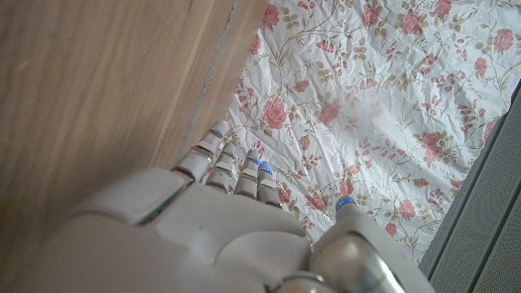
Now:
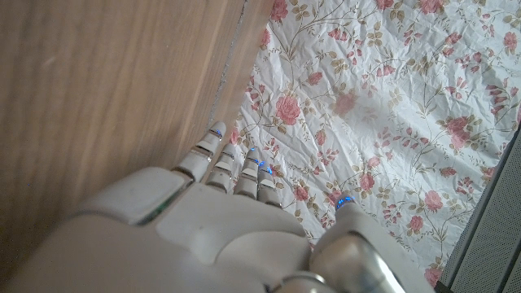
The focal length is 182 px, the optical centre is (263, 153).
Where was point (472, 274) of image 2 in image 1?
[443, 281]
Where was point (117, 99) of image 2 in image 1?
[90, 99]
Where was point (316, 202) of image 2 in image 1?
[297, 205]
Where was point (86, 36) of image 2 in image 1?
[60, 43]
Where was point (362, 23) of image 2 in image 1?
[349, 37]
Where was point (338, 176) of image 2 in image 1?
[319, 181]
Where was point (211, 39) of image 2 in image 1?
[193, 44]
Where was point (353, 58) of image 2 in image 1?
[339, 69]
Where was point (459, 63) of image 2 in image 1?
[435, 83]
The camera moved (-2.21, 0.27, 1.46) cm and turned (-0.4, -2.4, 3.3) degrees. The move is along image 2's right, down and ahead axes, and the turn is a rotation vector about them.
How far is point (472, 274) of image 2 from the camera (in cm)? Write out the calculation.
Match in image 1: (443, 281)
Lens distortion: small, but non-square pixels can throw off triangulation
Estimated depth ≈ 106.9 cm
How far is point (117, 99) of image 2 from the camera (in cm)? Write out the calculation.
Match in image 1: (90, 99)
Lens distortion: small
With the camera's turn undone = (90, 99) rotated by (0.4, 2.4, -3.3) degrees = (101, 109)
Disparity in x = 101 - 117 = -16 px
Pixels from centre = 101 - 263 = -162 px
Depth = (focal length · move right - pixels from centre · move ahead) / disparity = (182 · (-2.21) - (-162) · 1.46) / (-16) = (-402.22 - (-236.52)) / (-16) = -165.7 / (-16) = 10.4 cm
